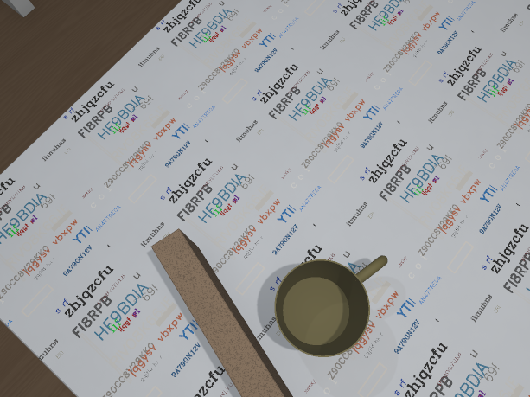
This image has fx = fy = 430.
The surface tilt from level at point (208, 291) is 0 deg.
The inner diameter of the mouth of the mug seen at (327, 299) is 8.2 centimetres.
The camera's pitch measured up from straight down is 17 deg.
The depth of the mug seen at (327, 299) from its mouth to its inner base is 7.4 centimetres.
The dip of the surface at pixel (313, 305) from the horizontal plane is 0 deg.
